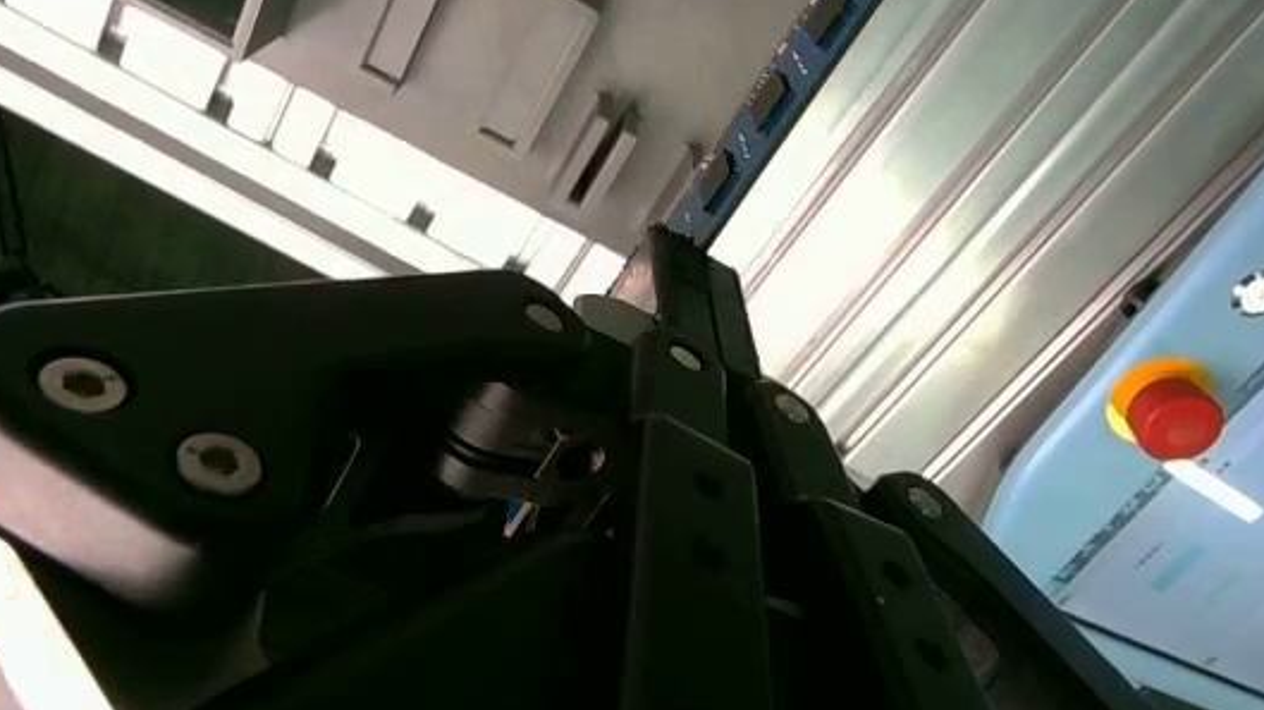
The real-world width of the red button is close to 0.03 m.
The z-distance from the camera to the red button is 0.33 m.
